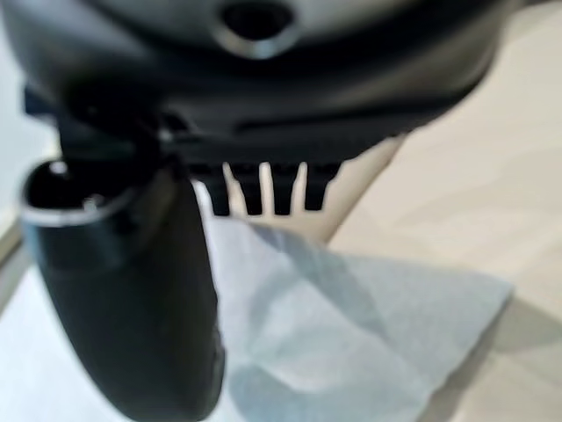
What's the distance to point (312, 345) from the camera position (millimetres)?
143 millimetres
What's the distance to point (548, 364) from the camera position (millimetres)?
125 millimetres
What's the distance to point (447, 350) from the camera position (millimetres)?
133 millimetres
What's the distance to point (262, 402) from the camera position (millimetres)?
134 millimetres
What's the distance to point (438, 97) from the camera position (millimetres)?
54 millimetres
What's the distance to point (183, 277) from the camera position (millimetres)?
61 millimetres
